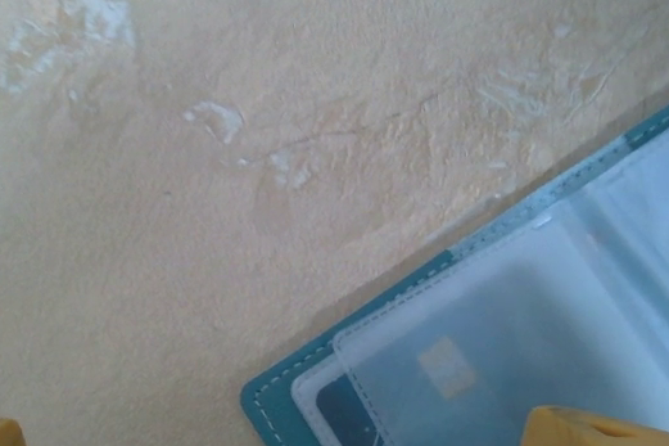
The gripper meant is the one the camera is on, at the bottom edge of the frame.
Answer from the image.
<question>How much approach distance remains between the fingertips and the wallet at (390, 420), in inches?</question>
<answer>0.5</answer>
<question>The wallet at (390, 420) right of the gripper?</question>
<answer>Yep</answer>
